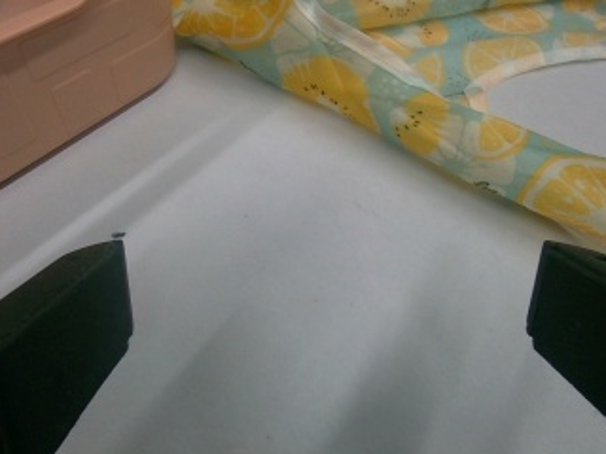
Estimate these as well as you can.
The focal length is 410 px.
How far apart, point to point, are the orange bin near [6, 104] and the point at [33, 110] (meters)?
0.009 meters
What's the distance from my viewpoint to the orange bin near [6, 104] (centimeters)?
Looks like 12.5 centimeters.
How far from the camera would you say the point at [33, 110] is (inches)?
Somewhere near 5.3 inches.
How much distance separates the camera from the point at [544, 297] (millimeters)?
Looks like 85 millimeters.
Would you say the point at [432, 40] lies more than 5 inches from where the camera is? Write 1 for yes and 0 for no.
1
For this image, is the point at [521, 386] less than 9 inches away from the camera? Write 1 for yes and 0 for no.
1
